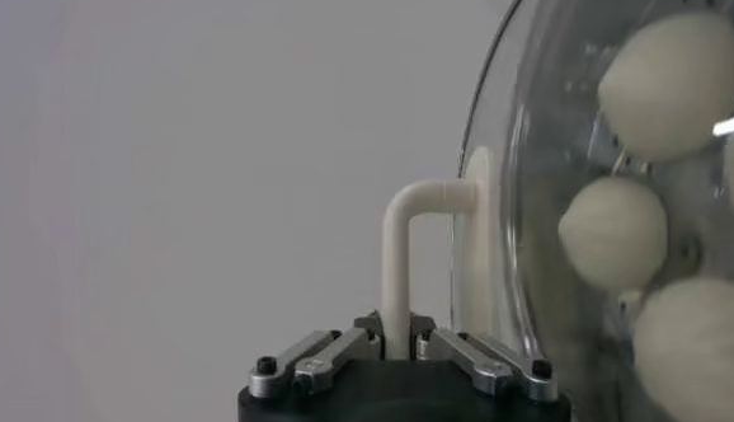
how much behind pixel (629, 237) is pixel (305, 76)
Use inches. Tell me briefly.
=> In this image, pixel (305, 76) is behind pixel (629, 237) by roughly 12.3 inches.
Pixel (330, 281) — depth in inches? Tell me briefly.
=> The camera sees pixel (330, 281) at a depth of 20.9 inches.
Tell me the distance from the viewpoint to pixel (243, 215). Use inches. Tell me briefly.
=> The distance between the lens and pixel (243, 215) is 21.2 inches.
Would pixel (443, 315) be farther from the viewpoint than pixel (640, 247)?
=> Yes
